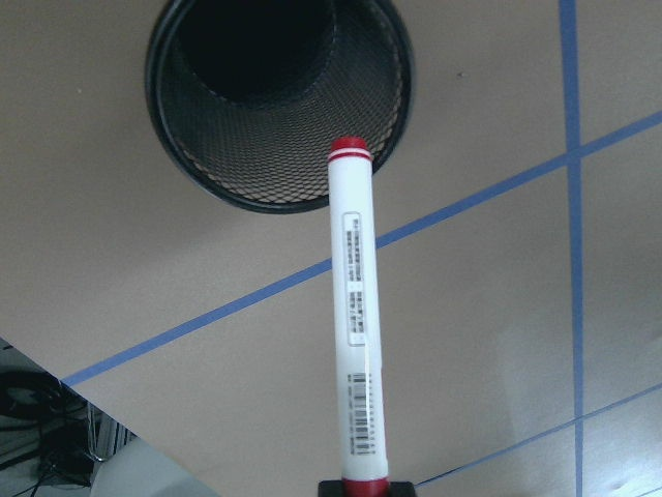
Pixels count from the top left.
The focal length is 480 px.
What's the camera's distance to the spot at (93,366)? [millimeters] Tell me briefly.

Estimated at 369mm.

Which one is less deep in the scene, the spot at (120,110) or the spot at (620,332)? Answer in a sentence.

Pretty sure it's the spot at (120,110).

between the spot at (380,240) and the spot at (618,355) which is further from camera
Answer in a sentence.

My answer is the spot at (618,355).

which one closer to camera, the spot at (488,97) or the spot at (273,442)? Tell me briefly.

Should be the spot at (488,97).

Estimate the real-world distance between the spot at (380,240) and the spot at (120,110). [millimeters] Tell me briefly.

roughly 188mm

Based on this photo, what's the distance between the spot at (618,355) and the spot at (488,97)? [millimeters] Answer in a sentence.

They're about 374mm apart.

